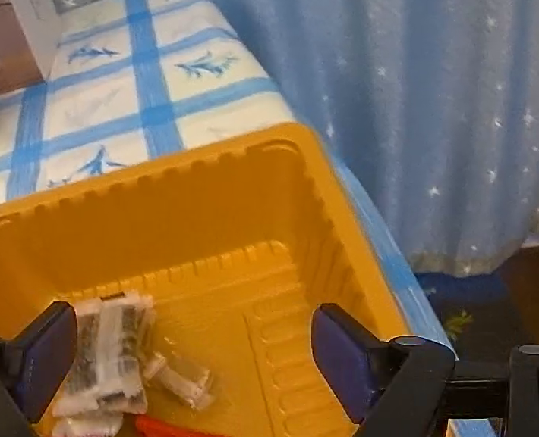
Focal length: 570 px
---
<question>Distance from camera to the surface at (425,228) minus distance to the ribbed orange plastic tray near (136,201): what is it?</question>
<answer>Relative to the camera, the surface at (425,228) is deeper than the ribbed orange plastic tray near (136,201) by 29.5 inches.</answer>
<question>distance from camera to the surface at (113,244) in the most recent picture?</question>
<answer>The distance between the lens and the surface at (113,244) in the most recent picture is 13.2 inches.</answer>
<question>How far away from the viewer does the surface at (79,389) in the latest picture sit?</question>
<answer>The surface at (79,389) in the latest picture is at a depth of 10.0 inches.</answer>
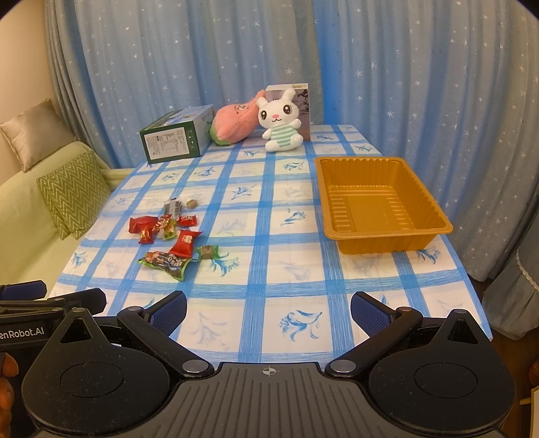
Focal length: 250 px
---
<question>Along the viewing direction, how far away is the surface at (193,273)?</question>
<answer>The depth at the surface at (193,273) is 16.2 inches.</answer>
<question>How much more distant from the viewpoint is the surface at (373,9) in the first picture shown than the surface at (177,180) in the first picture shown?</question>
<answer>The distance from the camera to the surface at (373,9) in the first picture shown minus the distance to the surface at (177,180) in the first picture shown comes out to 15.2 inches.</answer>
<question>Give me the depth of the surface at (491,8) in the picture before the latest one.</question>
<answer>Seen from the camera, the surface at (491,8) in the picture before the latest one lies at a depth of 30.0 inches.</answer>
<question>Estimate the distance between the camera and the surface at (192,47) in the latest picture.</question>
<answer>The surface at (192,47) in the latest picture has a depth from the camera of 33.7 inches.</answer>
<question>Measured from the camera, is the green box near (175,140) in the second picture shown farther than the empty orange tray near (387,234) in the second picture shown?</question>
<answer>Yes.</answer>
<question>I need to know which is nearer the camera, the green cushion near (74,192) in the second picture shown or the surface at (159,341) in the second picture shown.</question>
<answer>Of the two, the green cushion near (74,192) in the second picture shown and the surface at (159,341) in the second picture shown, the one nearest the camera is the surface at (159,341) in the second picture shown.</answer>
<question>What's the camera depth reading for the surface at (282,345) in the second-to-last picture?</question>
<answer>The camera sees the surface at (282,345) in the second-to-last picture at a depth of 12.0 inches.</answer>
